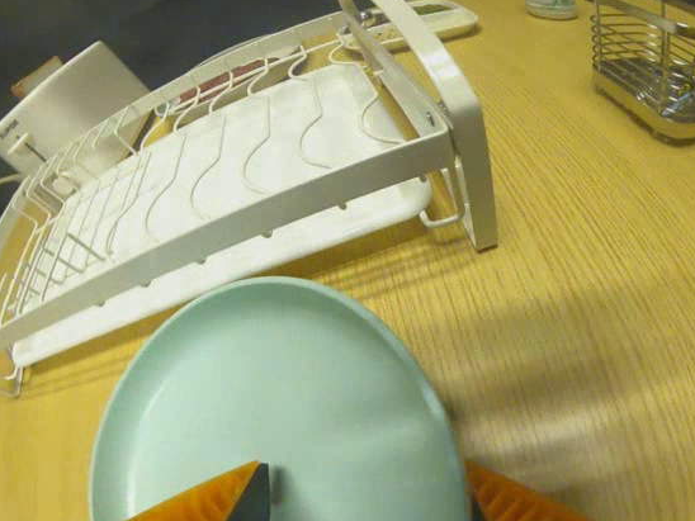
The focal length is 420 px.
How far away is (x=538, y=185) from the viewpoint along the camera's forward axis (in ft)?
0.784

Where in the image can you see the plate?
(279, 441)

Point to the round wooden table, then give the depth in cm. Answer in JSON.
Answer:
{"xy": [672, 289], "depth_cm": 16.7}

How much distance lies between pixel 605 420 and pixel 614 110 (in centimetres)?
26.7

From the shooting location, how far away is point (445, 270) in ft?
0.729

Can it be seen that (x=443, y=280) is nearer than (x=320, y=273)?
Yes

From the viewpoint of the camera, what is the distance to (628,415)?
0.458 ft

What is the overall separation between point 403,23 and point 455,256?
142 mm

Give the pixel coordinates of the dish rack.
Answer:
(216, 200)

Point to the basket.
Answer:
[666,67]

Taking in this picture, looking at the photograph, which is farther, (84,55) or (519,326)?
(84,55)

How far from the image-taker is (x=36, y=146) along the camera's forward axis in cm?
33.0

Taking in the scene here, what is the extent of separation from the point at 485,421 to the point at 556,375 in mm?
41

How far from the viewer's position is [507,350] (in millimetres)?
181

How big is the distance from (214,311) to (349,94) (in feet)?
0.912

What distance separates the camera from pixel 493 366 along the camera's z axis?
17.9 centimetres

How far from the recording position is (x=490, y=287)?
0.678 feet

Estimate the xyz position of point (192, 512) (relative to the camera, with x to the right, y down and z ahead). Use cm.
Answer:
(-4.7, 8.4, 9.5)

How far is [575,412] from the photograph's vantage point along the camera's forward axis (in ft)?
0.494

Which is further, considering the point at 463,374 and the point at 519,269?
the point at 519,269

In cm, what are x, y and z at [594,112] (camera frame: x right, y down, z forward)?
(19.1, -14.1, 26.7)
